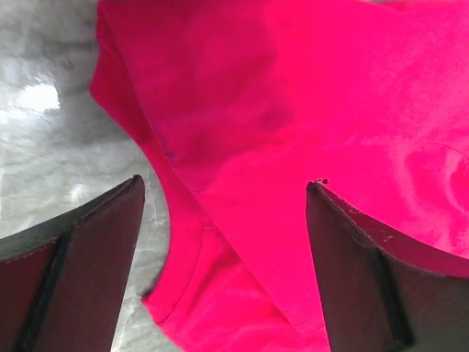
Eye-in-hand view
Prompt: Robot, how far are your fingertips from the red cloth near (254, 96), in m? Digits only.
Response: 0.050

